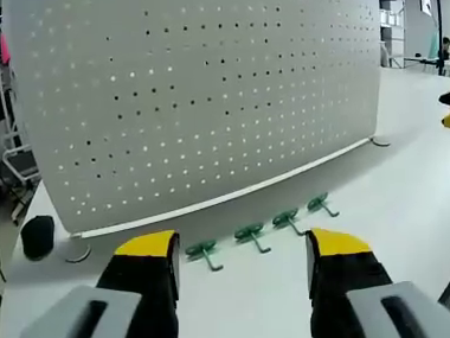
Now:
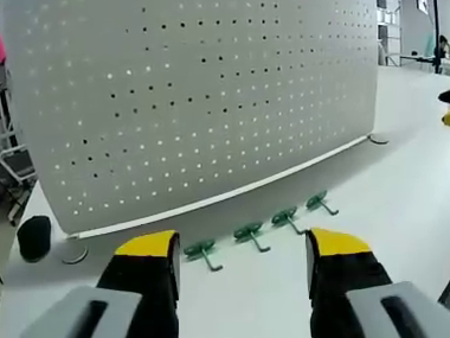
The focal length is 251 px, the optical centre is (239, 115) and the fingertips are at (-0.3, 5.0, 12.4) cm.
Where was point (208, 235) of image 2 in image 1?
[209, 235]
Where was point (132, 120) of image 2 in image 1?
[135, 122]
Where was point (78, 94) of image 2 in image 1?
[82, 96]
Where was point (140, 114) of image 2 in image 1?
[143, 116]
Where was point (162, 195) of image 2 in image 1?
[165, 195]
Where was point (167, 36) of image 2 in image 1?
[170, 39]
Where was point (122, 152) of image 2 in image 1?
[125, 153]
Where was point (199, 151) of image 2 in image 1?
[201, 153]
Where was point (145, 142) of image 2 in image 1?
[148, 144]
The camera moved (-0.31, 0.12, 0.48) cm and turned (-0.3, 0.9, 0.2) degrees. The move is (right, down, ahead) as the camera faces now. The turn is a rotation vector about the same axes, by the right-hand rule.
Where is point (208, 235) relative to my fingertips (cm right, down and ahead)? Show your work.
Match in image 1: (209, 235)
Lens distortion: too large to triangulate
Depth ≈ 32.8 cm
Right of the camera ≈ -4.5 cm
Down from the camera ≈ 17.0 cm
From the fingertips = (right, down, depth) - fingertips = (-4.5, 17.0, 32.8) - (-0.3, 5.0, 12.4) = (-4.2, 12.0, 20.4) cm
Would closing now pinch that exact spot? no
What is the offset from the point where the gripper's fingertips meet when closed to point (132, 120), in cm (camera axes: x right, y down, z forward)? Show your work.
Match in image 1: (135, 122)
Lens distortion: small
Without the rotation = (135, 122) rotated by (0.3, -0.9, -0.2) degrees = (130, 121)
Shift in x = 130 - 132 = -2 px, too small to triangulate
Depth ≈ 30.9 cm
Right of the camera ≈ -14.2 cm
Down from the camera ≈ 0.6 cm
From the fingertips = (right, down, depth) - fingertips = (-14.2, 0.6, 30.9) - (-0.3, 5.0, 12.4) = (-13.9, -4.4, 18.5) cm
Would closing now pinch that exact spot? no
